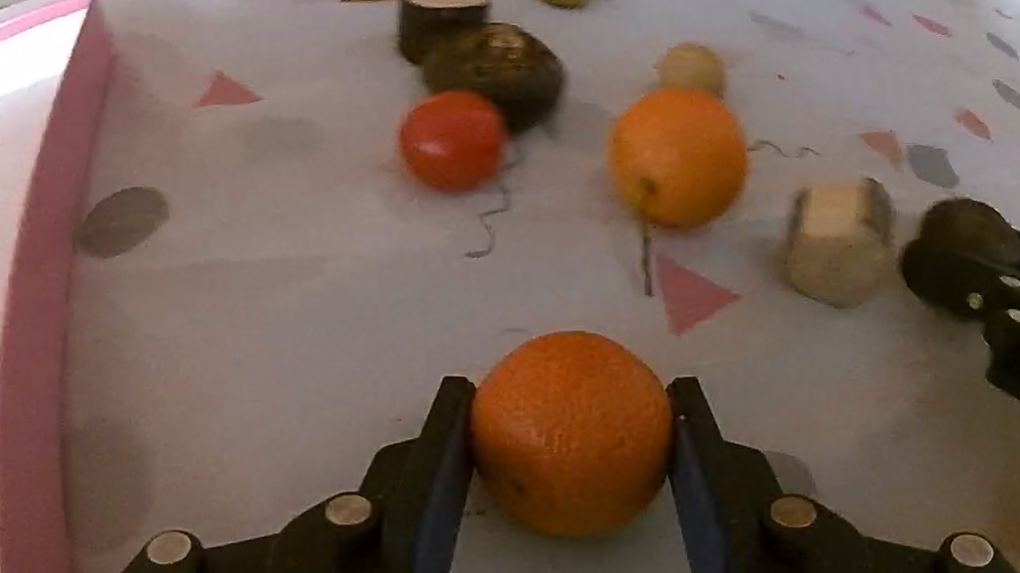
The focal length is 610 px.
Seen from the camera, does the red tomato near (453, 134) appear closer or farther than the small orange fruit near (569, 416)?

Farther

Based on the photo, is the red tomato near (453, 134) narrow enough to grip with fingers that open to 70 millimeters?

Yes

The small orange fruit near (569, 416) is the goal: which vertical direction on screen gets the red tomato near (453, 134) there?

Down

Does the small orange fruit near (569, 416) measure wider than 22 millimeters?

Yes

